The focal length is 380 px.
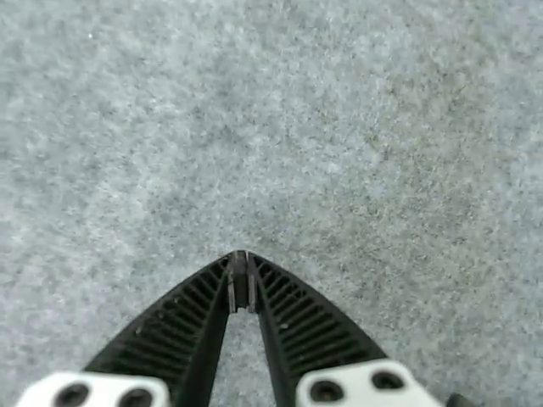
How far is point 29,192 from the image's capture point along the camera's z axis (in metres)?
0.124

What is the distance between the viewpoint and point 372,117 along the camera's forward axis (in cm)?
13.8

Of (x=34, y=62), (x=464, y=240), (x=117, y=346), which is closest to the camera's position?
(x=117, y=346)

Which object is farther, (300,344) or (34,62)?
(34,62)

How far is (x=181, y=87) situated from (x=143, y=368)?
0.285 ft

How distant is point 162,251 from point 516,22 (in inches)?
5.95

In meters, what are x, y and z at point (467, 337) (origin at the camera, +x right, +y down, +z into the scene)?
(0.077, 0.052, 0.146)

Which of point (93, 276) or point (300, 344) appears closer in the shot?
point (300, 344)

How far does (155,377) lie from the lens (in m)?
0.078

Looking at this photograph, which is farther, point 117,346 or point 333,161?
point 333,161

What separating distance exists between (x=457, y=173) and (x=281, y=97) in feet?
0.233

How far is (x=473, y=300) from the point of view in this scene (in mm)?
146

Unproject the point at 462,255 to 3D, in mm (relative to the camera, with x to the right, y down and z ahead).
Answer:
(75, 21, 145)

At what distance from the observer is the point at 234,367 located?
0.136 meters

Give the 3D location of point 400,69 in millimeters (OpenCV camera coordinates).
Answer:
(49, -46, 138)

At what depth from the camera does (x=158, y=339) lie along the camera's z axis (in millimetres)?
88

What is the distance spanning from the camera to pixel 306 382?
7.2cm

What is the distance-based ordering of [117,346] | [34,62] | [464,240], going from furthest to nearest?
[464,240] > [34,62] > [117,346]

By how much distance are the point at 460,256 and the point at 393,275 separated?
0.027m

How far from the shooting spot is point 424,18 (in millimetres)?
137

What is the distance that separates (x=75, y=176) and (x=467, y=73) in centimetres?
14.2

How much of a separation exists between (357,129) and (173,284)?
84mm

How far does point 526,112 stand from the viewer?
144mm
